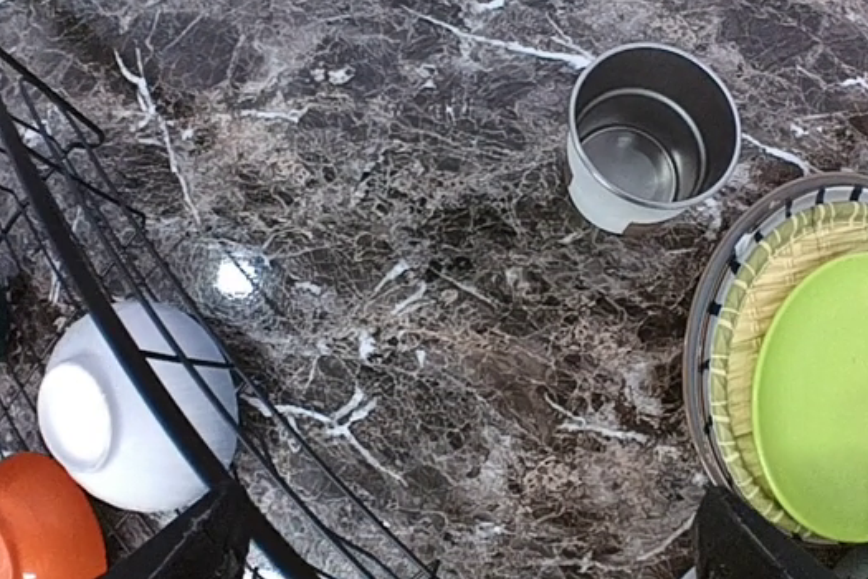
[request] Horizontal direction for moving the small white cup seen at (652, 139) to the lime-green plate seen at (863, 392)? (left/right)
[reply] Right
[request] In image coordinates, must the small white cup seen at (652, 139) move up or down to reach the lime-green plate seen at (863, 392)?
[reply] Down
